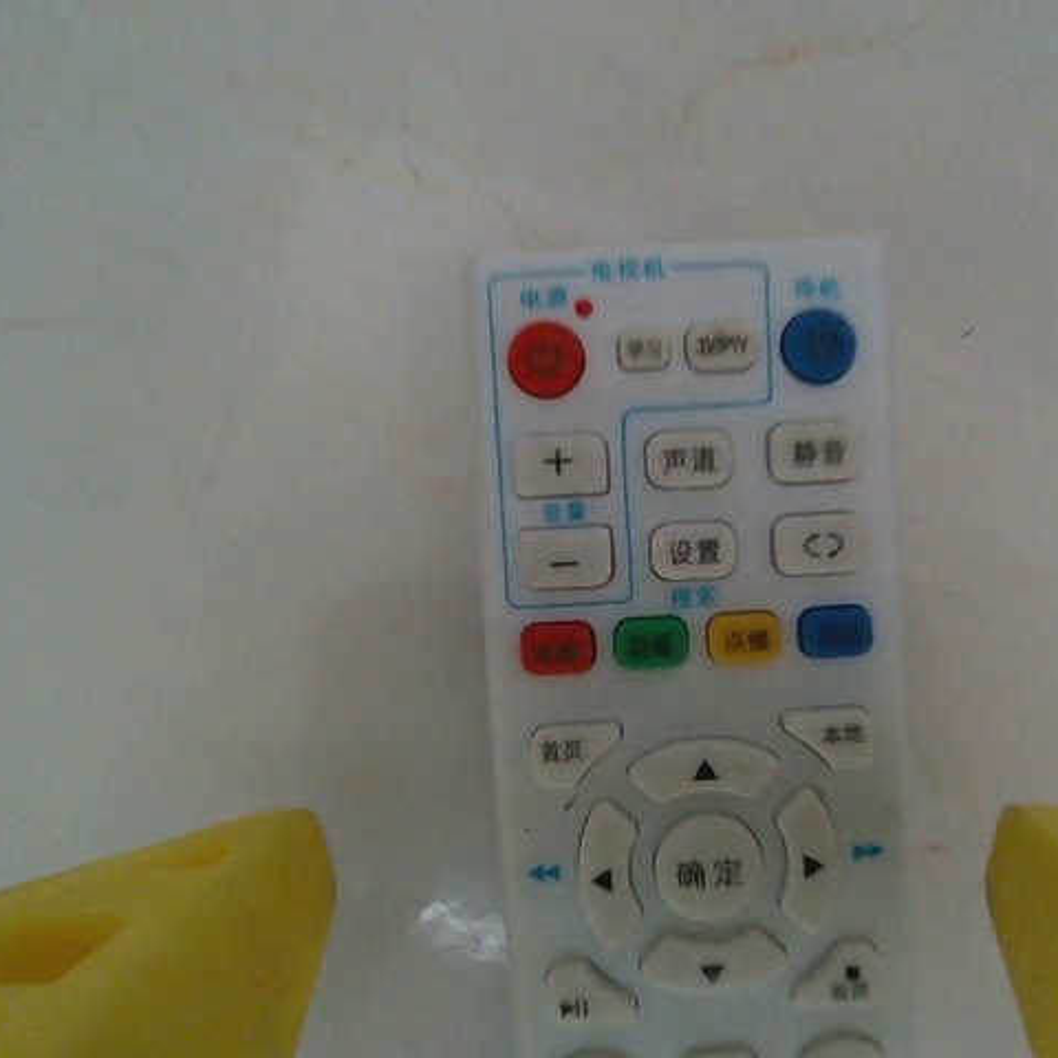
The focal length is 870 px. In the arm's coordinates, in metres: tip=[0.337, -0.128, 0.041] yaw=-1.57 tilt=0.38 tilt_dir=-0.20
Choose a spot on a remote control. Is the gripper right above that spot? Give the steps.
Remote control: at (688, 664)
Where the gripper would land: (658, 847)
Gap right in the image ≈ 0.004 m
Gap up in the image ≈ 0.020 m
Image right, in the arm's axes = (cos(yaw), sin(yaw)) = (cos(-1.57), sin(-1.57)) = (0.001, -1.000)
Image up, in the arm's axes = (-sin(yaw), cos(yaw)) = (1.000, 0.001)
Move = gap right × image right + gap up × image up = 0.004 × (0.001, -1.000) + 0.020 × (1.000, 0.001) = (0.020, -0.004) m
New position = tip + move = (0.337, -0.128) + (0.020, -0.004) = (0.357, -0.132) m
Length of the move = √(0.020² + (-0.004)²) = 0.02040 m
Lined up (within 0.02 m)? 0.02040 ≥ 0.02, so no
